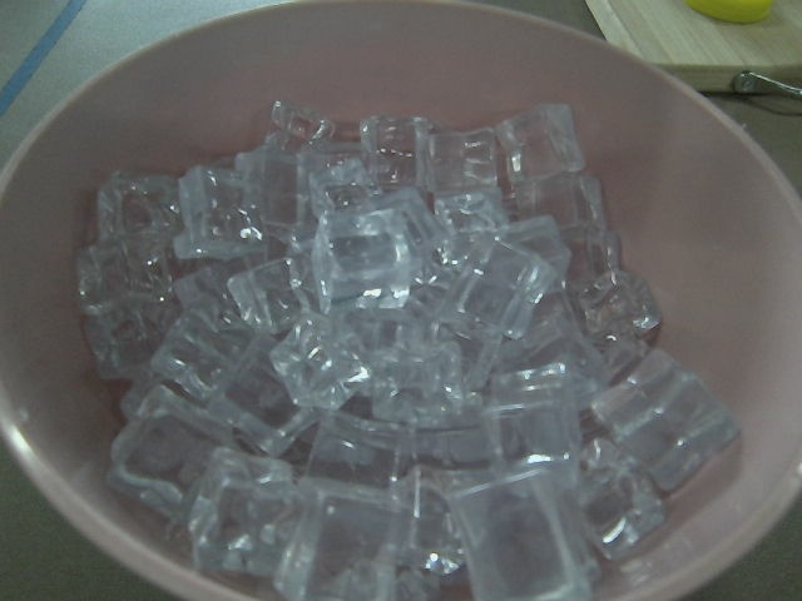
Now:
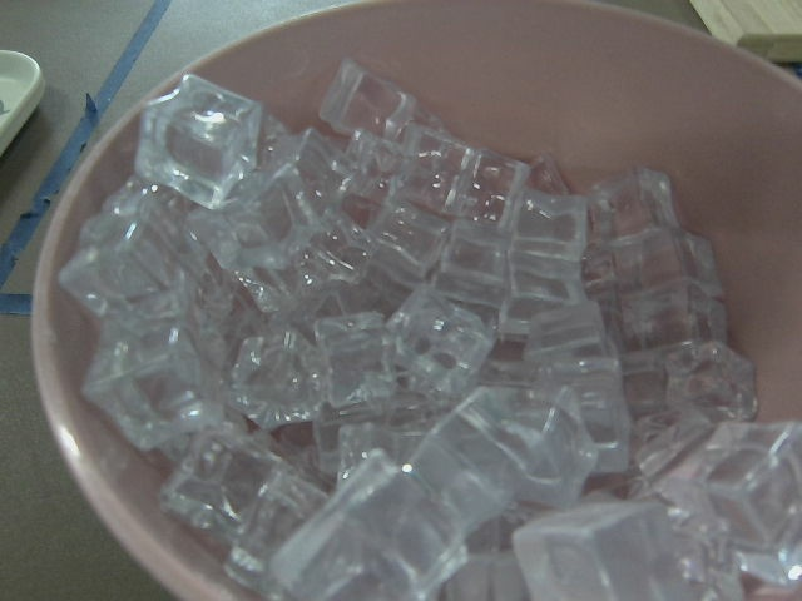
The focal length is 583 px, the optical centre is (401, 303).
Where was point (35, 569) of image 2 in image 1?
out of view
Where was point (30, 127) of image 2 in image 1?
out of view
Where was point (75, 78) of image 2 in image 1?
out of view
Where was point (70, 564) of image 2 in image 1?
out of view
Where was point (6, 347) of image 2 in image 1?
out of view
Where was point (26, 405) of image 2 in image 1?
out of view
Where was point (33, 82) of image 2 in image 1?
out of view
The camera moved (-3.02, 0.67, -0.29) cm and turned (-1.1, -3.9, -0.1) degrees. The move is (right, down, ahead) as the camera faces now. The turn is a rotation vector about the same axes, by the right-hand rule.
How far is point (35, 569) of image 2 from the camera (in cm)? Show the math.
Same point in image 1: out of view, so can't triangulate
Estimated depth ≈ 17.9 cm
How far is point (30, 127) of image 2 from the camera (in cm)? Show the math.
Same point in image 1: out of view, so can't triangulate
Estimated depth ≈ 30.4 cm
